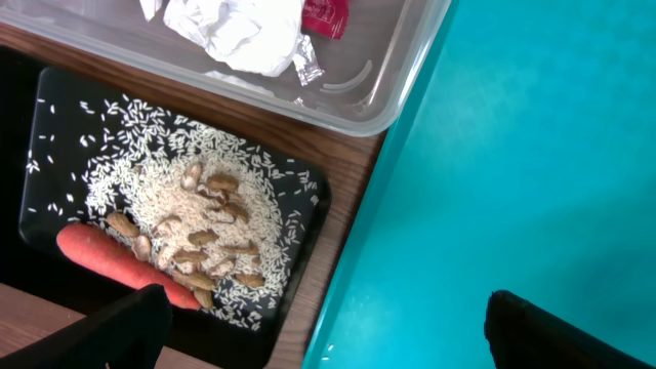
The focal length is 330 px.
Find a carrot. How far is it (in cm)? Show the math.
Position in the image: (87, 246)
Edges: (59, 231), (197, 300)
Size in the image = √((197 − 59)² + (300 − 231)²) = 154 px
Real size ≈ 12.9 cm
Distance from the camera = focal length × real size ÷ size in the image = 330 × 12.9 ÷ 154 = 27.6 cm
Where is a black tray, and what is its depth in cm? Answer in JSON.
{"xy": [231, 346], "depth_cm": 29.4}
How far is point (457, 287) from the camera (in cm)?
27.9
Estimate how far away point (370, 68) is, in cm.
24.4
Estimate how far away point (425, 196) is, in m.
0.26
